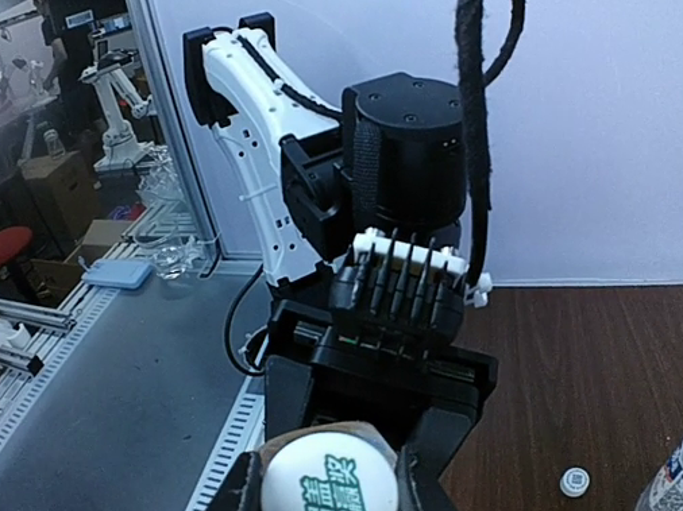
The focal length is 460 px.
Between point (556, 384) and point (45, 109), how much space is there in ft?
11.320

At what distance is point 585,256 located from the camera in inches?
26.46

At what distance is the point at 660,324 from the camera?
54.9 centimetres

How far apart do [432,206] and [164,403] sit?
514 millimetres

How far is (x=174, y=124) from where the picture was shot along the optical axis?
0.674 m

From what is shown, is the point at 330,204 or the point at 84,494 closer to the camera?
the point at 330,204

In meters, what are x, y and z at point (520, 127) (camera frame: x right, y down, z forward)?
(0.246, -0.172, 0.577)

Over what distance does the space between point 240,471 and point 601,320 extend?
636mm

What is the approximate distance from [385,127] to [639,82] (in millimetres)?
527

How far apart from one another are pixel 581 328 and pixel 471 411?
501 mm

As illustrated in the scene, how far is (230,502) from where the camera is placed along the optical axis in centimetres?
7.2

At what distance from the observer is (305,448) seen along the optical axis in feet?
0.297

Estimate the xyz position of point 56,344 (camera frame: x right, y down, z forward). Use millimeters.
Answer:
(-499, 163, 689)

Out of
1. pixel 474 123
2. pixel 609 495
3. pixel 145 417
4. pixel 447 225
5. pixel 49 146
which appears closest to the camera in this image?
pixel 474 123

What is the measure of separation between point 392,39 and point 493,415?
0.481 metres

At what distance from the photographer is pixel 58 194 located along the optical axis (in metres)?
2.359

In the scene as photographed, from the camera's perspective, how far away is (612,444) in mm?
431

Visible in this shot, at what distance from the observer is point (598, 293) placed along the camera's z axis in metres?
0.624

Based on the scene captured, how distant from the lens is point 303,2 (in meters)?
0.533

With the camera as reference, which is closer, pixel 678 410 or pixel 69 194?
pixel 678 410

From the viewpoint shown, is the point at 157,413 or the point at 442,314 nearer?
the point at 442,314

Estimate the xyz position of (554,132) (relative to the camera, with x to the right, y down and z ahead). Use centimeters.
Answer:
(29.5, -16.5, 57.1)

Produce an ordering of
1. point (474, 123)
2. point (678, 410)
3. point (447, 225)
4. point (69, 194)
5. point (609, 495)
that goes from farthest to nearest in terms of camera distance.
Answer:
point (69, 194), point (678, 410), point (609, 495), point (447, 225), point (474, 123)
